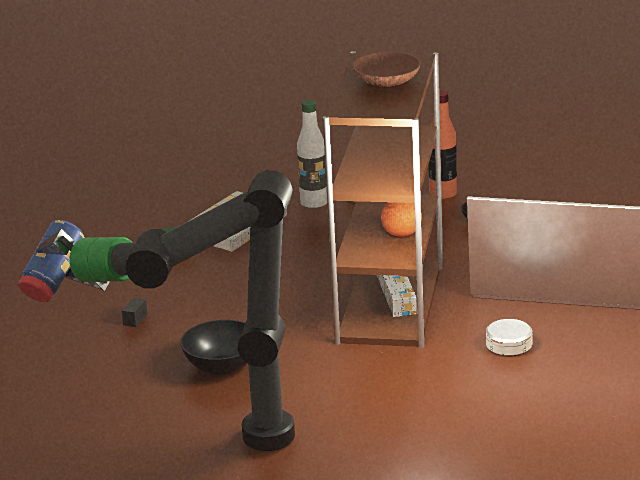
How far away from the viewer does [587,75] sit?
15.035 feet

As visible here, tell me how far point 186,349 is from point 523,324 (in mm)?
621

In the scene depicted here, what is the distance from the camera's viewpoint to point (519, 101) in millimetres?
4458

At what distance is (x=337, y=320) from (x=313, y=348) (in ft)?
0.23

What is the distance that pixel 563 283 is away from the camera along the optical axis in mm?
3535

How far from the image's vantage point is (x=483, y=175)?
161.27 inches

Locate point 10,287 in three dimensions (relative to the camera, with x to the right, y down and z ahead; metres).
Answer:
(-0.620, 0.095, 3.734)

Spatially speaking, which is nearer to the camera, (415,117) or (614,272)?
(415,117)

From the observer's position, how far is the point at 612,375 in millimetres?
3322

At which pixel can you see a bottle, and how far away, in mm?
(311, 159), 3942 mm

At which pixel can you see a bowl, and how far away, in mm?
[214,346], 3456 mm

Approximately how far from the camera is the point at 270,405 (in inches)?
123.49

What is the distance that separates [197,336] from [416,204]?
486 millimetres

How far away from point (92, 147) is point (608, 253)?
4.572ft

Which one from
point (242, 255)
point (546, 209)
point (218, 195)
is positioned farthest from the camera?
point (218, 195)

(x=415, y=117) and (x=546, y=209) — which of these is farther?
(x=546, y=209)

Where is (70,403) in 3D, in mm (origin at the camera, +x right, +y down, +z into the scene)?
(-445, 292, 3327)

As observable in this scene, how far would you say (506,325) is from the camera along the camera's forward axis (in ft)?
11.25

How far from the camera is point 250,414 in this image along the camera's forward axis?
3.20 meters
